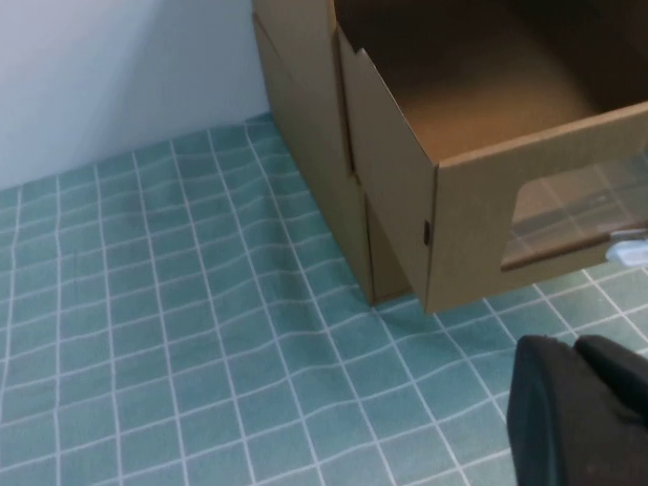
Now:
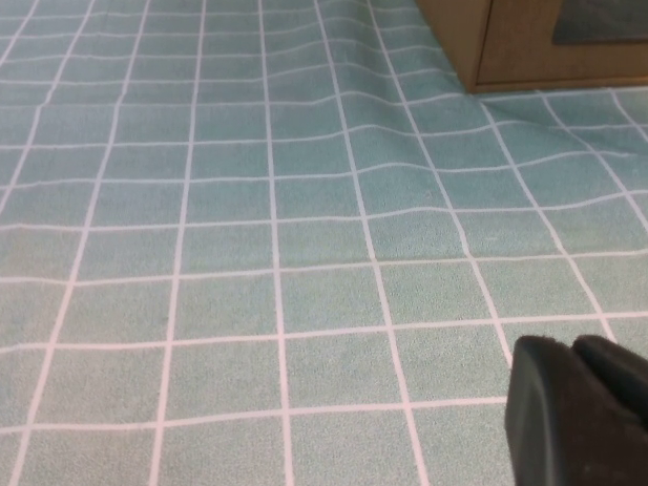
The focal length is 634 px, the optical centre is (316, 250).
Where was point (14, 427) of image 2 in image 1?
out of view
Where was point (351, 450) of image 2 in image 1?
out of view
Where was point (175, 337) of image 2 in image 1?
out of view
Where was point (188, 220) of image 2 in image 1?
out of view
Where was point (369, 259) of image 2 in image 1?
out of view
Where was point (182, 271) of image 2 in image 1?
out of view
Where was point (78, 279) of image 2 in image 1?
out of view
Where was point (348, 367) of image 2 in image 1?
out of view
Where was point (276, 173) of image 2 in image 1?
out of view
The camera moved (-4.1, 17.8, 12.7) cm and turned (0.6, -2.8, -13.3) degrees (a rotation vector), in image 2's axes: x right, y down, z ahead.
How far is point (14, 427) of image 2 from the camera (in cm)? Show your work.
Match in image 1: out of view, so can't triangulate
Estimated depth ≈ 13.2 cm
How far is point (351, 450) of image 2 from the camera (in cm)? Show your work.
Match in image 1: out of view, so can't triangulate
Estimated depth ≈ 12.8 cm
